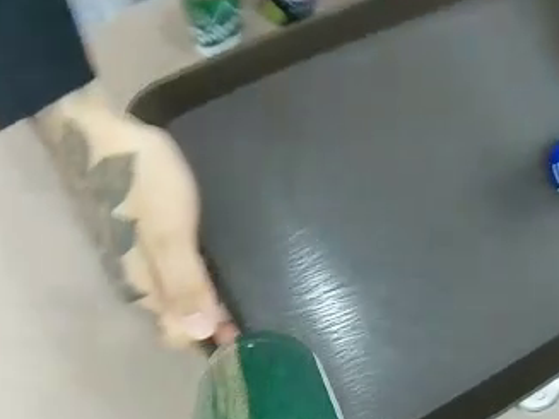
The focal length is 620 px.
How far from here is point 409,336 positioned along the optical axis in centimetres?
43.8

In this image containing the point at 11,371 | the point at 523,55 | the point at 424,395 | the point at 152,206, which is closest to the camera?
the point at 152,206

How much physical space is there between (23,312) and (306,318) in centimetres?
28.9

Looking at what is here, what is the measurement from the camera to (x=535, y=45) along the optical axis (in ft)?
1.58

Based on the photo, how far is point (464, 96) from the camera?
469 mm

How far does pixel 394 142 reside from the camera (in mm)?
457

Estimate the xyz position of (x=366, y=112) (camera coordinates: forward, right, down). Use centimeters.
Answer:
(45.8, 6.5, -7.4)

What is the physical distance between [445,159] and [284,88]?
5.20 inches

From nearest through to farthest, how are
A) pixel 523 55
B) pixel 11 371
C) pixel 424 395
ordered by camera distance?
pixel 424 395 → pixel 523 55 → pixel 11 371

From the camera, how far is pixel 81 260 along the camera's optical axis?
560 mm

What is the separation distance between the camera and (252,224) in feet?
1.43

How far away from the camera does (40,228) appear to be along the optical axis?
0.56 meters

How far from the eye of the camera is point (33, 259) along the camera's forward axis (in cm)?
55.6

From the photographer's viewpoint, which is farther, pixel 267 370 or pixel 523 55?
pixel 523 55

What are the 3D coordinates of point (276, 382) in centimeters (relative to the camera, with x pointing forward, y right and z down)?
(16.7, -0.1, 4.8)

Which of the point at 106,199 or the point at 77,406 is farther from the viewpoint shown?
the point at 77,406

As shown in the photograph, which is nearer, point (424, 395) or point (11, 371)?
point (424, 395)

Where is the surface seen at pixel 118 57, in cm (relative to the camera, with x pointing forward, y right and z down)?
(59.1, -15.8, -15.3)

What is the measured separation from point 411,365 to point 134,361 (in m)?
0.26

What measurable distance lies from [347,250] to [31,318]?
31.2cm

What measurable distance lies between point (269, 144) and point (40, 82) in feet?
0.57

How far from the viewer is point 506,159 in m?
0.47

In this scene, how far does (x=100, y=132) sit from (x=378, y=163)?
0.21 m
